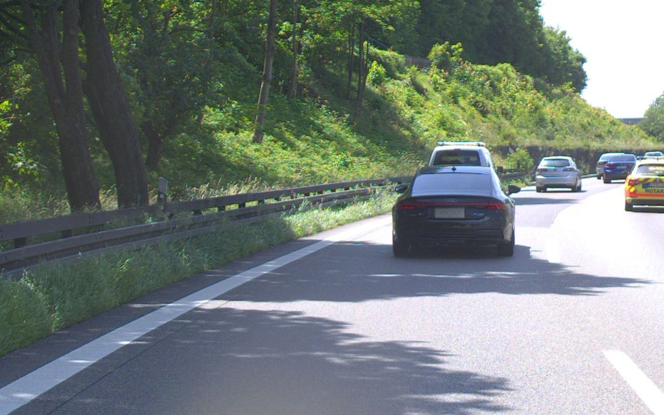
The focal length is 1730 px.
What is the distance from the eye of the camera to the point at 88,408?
34.6ft

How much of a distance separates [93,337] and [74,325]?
20.0 inches

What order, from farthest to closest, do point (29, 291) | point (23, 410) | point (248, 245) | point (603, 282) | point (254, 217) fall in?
point (254, 217), point (248, 245), point (603, 282), point (29, 291), point (23, 410)

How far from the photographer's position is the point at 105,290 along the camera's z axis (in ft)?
53.9

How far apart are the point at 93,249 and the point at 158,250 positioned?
2265mm

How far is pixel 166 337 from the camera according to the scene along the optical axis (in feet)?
48.3

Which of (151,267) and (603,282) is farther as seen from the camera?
(603,282)

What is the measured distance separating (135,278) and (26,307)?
13.3 feet

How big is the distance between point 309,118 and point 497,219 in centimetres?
4626

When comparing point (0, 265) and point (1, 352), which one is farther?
point (0, 265)

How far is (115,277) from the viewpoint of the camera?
16733 mm

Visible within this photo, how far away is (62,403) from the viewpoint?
421 inches

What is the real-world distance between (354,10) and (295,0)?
8.51 meters

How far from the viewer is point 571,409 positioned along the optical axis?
10776 millimetres

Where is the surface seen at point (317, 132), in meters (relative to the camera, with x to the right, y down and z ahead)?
(-0.59, -3.02, 69.87)

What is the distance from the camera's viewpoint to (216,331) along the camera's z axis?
50.2ft

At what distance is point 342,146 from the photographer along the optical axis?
69.9m

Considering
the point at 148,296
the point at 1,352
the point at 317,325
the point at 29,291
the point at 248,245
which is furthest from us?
the point at 248,245

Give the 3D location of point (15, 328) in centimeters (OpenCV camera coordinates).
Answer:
(-245, 93, 1349)

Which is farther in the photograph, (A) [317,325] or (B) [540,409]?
(A) [317,325]

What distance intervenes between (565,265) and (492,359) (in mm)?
11858

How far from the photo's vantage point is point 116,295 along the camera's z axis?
16.8m

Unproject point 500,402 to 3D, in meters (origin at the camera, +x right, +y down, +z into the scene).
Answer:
(1.07, 1.23, 10.93)
